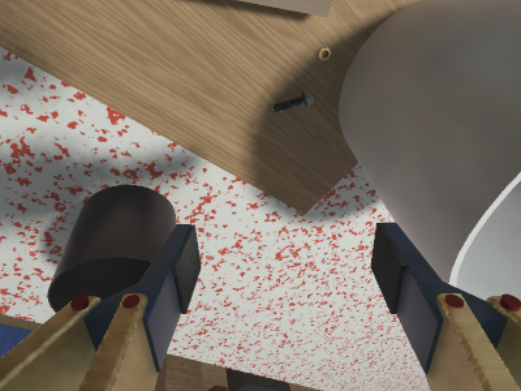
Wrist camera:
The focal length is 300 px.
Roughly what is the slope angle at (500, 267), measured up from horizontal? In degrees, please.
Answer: 85 degrees.
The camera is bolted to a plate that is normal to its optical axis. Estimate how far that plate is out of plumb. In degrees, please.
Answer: 48 degrees.
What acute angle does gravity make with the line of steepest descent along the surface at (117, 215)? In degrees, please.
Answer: 1 degree.
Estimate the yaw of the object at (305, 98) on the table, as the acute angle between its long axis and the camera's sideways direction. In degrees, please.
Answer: 13 degrees.
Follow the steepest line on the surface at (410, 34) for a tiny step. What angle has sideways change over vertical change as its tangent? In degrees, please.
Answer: 8 degrees.
